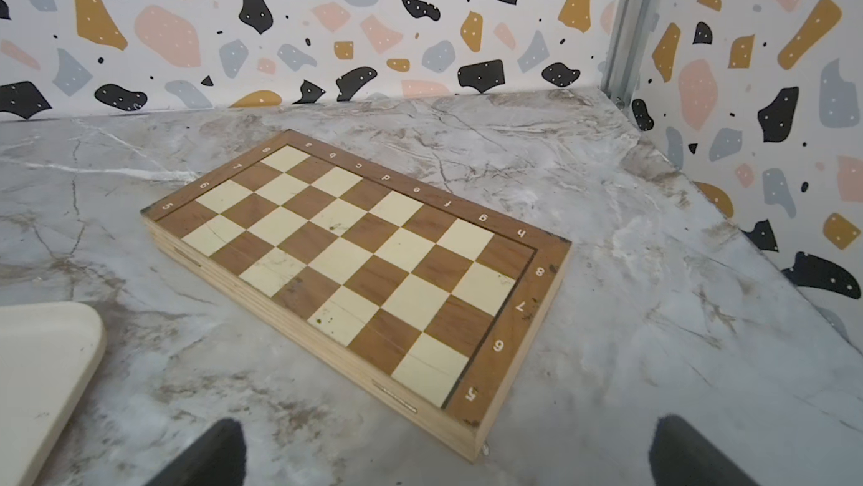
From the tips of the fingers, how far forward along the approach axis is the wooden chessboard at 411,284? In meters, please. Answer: 0.117 meters
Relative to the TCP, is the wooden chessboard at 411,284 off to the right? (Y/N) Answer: N
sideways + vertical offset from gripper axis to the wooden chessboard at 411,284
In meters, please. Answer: 0.022 meters left, 0.049 meters down
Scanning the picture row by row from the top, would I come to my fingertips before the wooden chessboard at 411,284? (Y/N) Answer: N
